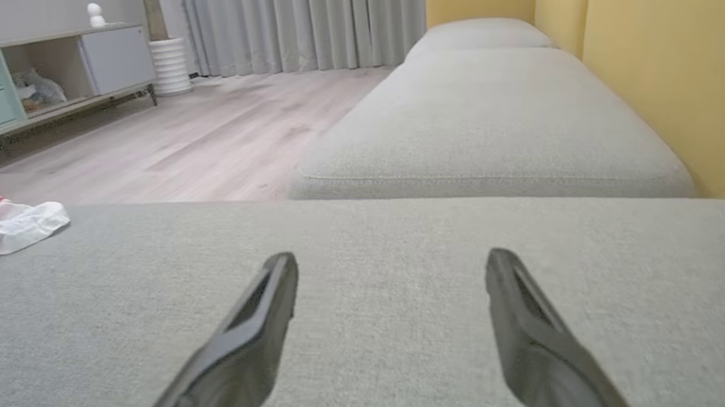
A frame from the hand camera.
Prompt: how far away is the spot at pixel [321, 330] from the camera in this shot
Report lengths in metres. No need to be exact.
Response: 0.3 meters

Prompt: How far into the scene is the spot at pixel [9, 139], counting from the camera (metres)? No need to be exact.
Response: 2.5 meters

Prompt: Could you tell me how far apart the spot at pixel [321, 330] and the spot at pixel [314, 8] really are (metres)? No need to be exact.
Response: 3.7 meters

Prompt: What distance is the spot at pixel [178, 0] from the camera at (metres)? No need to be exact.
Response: 3.8 meters

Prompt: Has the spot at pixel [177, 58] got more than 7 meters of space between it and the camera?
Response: no

